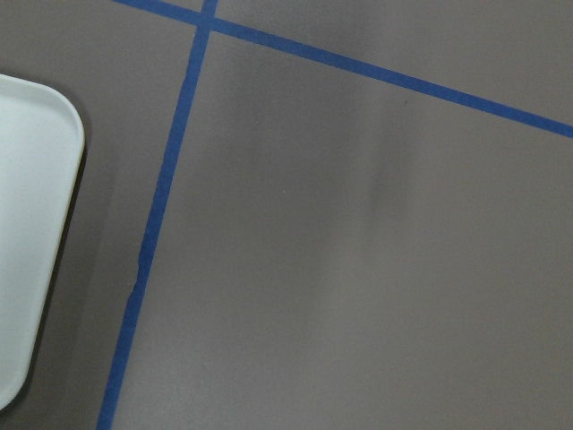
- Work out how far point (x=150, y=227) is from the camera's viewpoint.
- Approximately 29.5 centimeters
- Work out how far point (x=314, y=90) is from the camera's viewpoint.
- Approximately 31.6 centimeters
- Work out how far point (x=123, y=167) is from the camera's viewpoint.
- Approximately 29.4 centimeters
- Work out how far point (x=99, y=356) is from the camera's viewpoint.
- Approximately 28.9 centimeters
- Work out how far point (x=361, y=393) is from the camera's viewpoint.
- Approximately 31.8 centimeters
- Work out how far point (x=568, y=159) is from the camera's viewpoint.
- Approximately 34.9 centimeters
